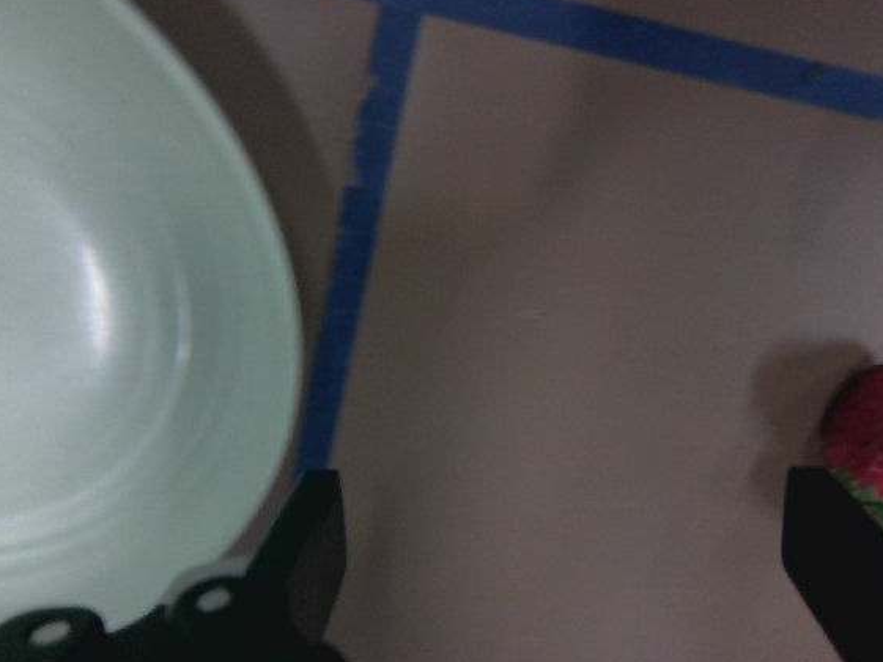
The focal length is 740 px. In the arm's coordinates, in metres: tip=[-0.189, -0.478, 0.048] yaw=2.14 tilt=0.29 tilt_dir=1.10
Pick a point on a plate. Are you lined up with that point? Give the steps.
Plate: at (147, 324)
Where the gripper would land: (525, 372)
Error right in the picture ≈ -0.092 m
Error up in the picture ≈ 0.028 m
Picture right, in the arm's axes = (cos(yaw), sin(yaw)) = (cos(2.14), sin(2.14)) = (-0.539, 0.842)
Picture up, in the arm's axes = (-sin(yaw), cos(yaw)) = (-0.842, -0.539)
Move = error right × picture right + error up × picture up = -0.092 × (-0.539, 0.842) + 0.028 × (-0.842, -0.539) = (0.026, -0.093) m
Target = tip + move = (-0.189, -0.478) + (0.026, -0.093) = (-0.163, -0.571) m
Distance to move = √(0.026² + (-0.093)²) = 0.097 m
Lined up (within 0.02 m)? 0.097 ≥ 0.02, so no
